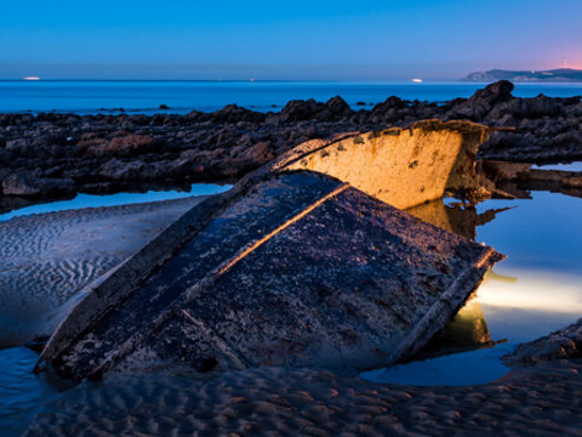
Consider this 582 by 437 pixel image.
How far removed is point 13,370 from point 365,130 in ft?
14.9

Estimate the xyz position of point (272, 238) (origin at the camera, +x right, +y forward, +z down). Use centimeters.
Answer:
(-14, 509, 14)

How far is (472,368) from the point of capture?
4.84 meters

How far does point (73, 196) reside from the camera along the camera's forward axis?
12214 millimetres

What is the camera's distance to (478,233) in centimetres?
963

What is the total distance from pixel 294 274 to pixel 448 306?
4.15 ft

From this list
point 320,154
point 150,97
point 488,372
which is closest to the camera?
point 488,372

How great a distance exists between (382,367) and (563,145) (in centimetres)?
1797

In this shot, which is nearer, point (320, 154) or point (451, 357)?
point (451, 357)

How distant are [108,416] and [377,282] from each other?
227cm

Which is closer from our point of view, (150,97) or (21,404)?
(21,404)

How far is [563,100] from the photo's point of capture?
1606 inches

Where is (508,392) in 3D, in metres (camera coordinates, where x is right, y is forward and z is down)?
(1.13, 3.87, 0.91)

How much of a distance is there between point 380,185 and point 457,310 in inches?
113

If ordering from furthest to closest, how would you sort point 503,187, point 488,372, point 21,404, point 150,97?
point 150,97, point 503,187, point 488,372, point 21,404

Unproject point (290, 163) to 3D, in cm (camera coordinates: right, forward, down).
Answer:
(-2, 630, -49)

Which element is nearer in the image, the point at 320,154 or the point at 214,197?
the point at 214,197

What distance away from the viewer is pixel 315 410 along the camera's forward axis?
355cm

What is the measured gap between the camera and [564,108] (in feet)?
104

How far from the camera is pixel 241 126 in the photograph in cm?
2665

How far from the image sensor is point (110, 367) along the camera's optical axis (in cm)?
410

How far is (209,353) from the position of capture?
4163 millimetres

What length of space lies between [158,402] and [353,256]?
208 cm
